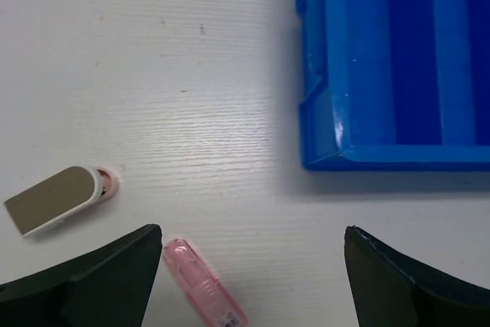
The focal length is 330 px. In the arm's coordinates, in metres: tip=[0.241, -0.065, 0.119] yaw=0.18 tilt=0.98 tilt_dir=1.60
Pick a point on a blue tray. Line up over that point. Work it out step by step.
Blue tray: at (422, 77)
Spot straight below the gripper: (225, 228)
Offset right in the image ≈ 0.147 m
Offset up in the image ≈ 0.118 m
Image right, in the arm's axes = (cos(yaw), sin(yaw)) = (cos(0.18), sin(0.18)) = (0.984, 0.179)
Image up, in the arm's axes = (-sin(yaw), cos(yaw)) = (-0.179, 0.984)
Move = offset right × image right + offset up × image up = 0.147 × (0.984, 0.179) + 0.118 × (-0.179, 0.984) = (0.124, 0.142) m
Target = tip + move = (0.241, -0.065) + (0.124, 0.142) = (0.365, 0.077) m
Length of the move = √(0.124² + 0.142²) = 0.189 m
Already lined up (within 0.02 m)? 0.189 ≥ 0.02, so no
